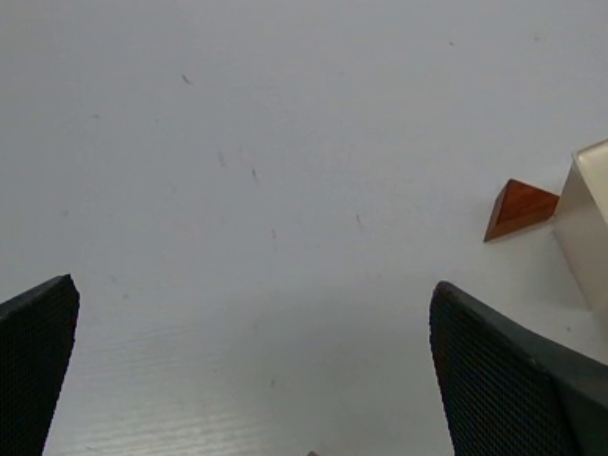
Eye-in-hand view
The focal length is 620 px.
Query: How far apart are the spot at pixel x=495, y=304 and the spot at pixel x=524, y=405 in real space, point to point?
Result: 355 mm.
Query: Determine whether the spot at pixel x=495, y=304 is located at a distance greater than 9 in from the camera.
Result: Yes.
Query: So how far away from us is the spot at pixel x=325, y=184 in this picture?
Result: 468 mm.
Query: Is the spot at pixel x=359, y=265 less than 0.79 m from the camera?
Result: Yes.
